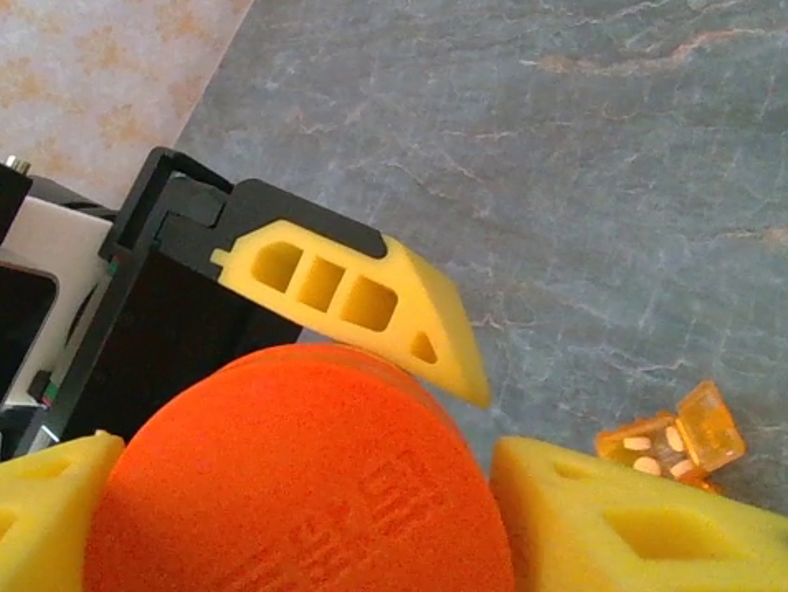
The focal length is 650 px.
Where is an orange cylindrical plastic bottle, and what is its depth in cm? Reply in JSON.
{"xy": [304, 490], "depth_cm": 7.2}
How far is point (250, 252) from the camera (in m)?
0.15
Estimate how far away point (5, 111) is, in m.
0.69
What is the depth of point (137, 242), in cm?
16.2
